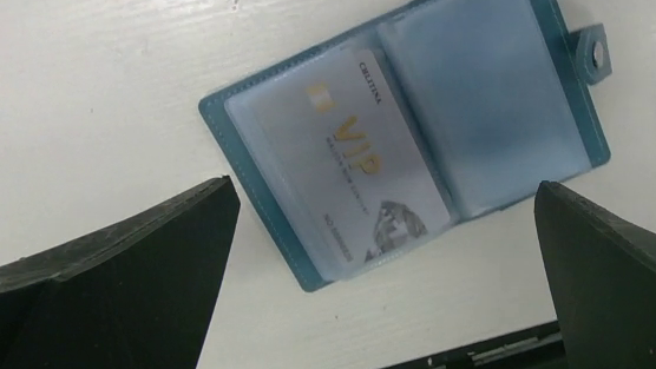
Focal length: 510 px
### Can you tell me the distance from the gripper's fingers to the silvery credit card at [353, 170]?
Roughly 72 mm.

### Tell me the sideways distance I'd have to cover to line up with the card holder at [405, 129].
Right by 5 mm.

### How far forward of the tool tip is the card holder at [405, 129], along the tool axis?
Roughly 56 mm.

